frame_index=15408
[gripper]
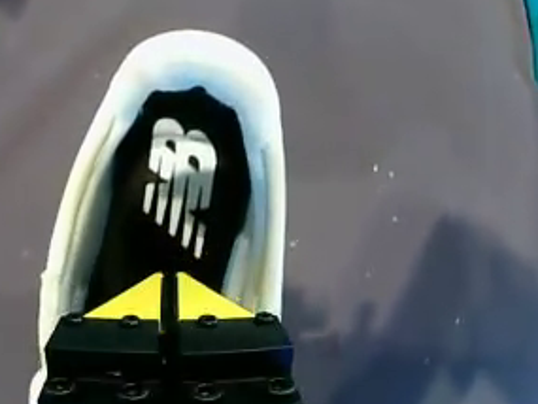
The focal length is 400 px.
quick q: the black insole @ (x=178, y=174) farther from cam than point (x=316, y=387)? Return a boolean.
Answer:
false
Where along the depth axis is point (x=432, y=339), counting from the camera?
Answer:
roughly 238 millimeters
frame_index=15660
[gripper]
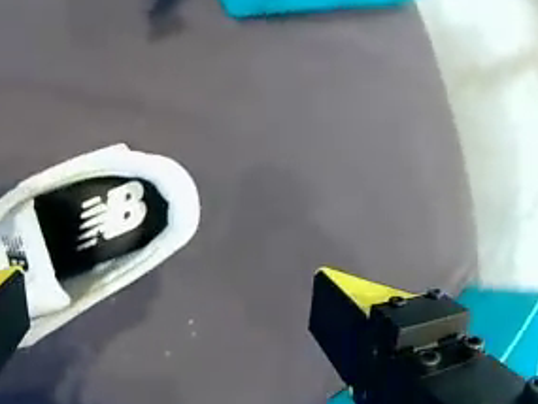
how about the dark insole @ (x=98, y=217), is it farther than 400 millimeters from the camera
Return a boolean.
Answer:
false
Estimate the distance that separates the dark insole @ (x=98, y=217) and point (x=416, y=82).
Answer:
roughly 424 millimeters
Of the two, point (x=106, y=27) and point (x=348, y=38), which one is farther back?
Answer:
point (x=348, y=38)
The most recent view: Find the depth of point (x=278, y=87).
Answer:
roughly 363 millimeters
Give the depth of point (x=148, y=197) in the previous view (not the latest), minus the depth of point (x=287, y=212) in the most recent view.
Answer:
-244 millimeters
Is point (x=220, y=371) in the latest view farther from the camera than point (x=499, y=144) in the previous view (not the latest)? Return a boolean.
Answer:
true
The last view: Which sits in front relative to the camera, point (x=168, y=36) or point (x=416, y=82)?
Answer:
point (x=168, y=36)
